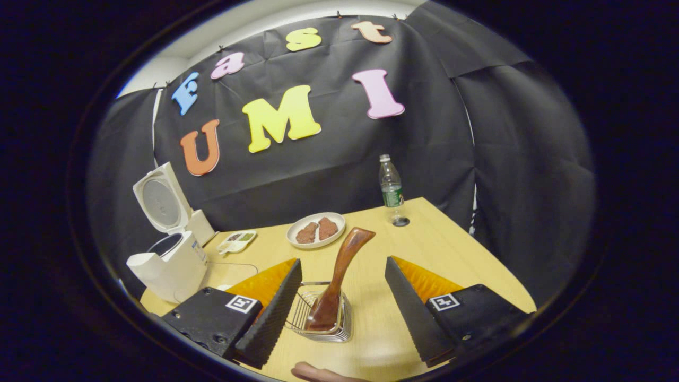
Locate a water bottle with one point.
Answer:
(391,189)

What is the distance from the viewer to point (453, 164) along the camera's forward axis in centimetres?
69.9

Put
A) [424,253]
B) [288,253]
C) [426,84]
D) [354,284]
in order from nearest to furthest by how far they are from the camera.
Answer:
[354,284] → [424,253] → [288,253] → [426,84]

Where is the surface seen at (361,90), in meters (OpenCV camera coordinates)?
(0.092, -0.526, 0.624)

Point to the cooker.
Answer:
[171, 262]

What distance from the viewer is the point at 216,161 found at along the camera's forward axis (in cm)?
68.7

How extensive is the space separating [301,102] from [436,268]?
839 mm

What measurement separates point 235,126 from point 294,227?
630 millimetres

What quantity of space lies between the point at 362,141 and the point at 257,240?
62.9cm

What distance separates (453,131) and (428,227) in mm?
581

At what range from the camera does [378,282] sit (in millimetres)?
294

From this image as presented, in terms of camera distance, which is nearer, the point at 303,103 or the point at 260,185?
the point at 303,103

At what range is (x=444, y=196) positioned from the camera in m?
0.76

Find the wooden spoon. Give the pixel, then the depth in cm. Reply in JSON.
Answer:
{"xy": [339, 276], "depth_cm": 19.3}

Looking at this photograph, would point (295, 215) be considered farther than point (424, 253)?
Yes

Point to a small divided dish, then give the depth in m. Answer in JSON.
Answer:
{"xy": [236, 242], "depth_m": 0.571}

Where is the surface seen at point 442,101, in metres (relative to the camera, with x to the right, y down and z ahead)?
(0.493, -0.518, 0.598)

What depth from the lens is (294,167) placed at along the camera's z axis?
28.76 inches

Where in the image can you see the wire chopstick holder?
[345,326]

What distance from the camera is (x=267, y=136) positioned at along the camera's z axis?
691mm

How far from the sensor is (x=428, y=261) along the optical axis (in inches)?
12.16

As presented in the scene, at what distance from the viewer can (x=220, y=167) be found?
69.7cm
